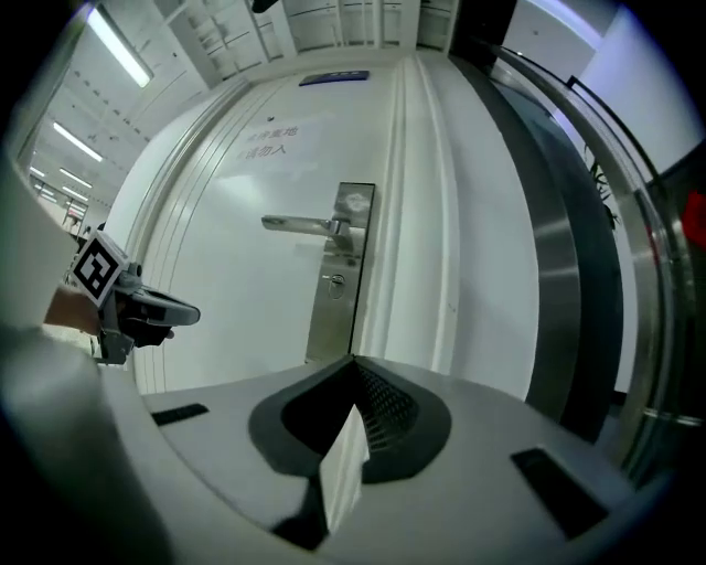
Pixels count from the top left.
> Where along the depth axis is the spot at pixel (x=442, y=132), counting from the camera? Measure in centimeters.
Approx. 24.4 centimeters.
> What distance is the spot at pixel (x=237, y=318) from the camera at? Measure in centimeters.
Approx. 27.2 centimeters.
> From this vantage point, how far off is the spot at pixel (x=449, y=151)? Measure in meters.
Approx. 0.233 meters.
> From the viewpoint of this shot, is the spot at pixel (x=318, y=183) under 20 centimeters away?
Nope.
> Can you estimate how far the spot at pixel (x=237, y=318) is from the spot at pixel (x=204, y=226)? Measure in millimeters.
Approx. 260 millimeters.
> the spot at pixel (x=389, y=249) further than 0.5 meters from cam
Nope.
